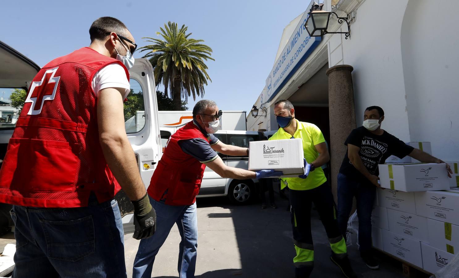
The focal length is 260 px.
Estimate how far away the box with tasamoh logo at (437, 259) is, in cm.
239.3
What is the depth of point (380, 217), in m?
3.082
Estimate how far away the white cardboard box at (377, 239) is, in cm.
312.9
